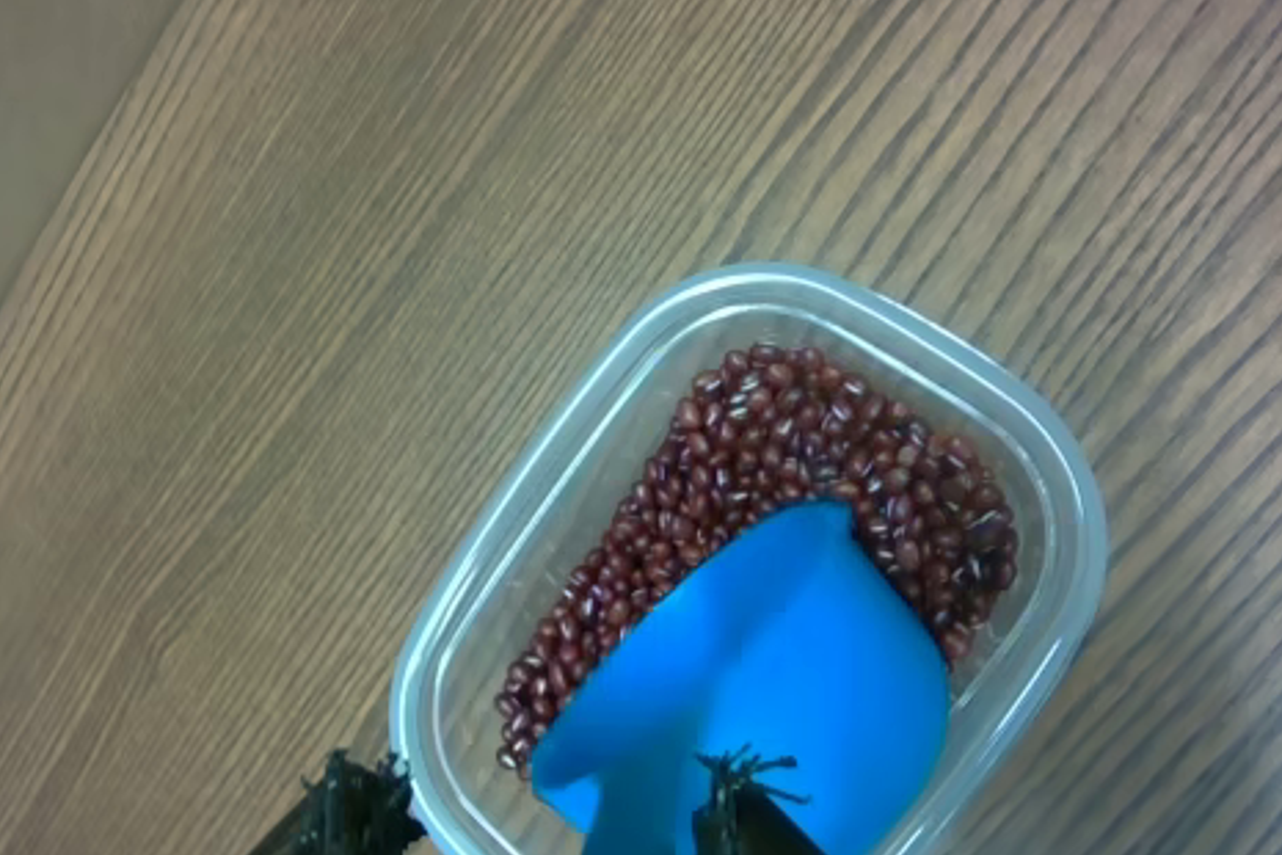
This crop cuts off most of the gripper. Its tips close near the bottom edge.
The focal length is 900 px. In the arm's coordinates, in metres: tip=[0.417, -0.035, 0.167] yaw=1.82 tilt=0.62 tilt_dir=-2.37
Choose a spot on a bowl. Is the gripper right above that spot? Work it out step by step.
Bowl: pixel (759, 302)
Spot straight below the gripper: (764, 665)
Error right in the picture ≈ 0.009 m
Error up in the picture ≈ 0.087 m
Picture right, in the arm's axes = (cos(yaw), sin(yaw)) = (cos(1.82), sin(1.82)) = (-0.247, 0.969)
Picture up, in the arm's axes = (-sin(yaw), cos(yaw)) = (-0.969, -0.247)
Move = error right × picture right + error up × picture up = 0.009 × (-0.247, 0.969) + 0.087 × (-0.969, -0.247) = (-0.087, -0.013) m
New position = tip + move = (0.417, -0.035) + (-0.087, -0.013) = (0.330, -0.048) m
Length of the move = √((-0.087)² + (-0.013)²) = 0.088 m
Lined up (within 0.02 m)? 0.088 ≥ 0.02, so no
